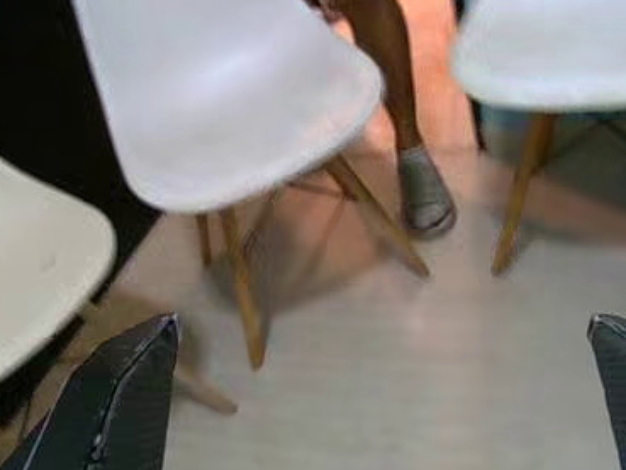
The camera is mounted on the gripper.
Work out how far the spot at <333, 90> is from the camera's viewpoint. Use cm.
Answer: roughly 102 cm
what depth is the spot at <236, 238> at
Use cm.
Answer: roughly 110 cm
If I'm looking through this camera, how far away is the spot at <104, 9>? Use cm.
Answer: roughly 110 cm
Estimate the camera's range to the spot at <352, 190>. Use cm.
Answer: roughly 113 cm
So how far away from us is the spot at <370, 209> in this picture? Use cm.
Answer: roughly 115 cm
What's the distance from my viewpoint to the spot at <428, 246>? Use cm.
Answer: roughly 126 cm
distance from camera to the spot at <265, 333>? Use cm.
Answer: roughly 123 cm
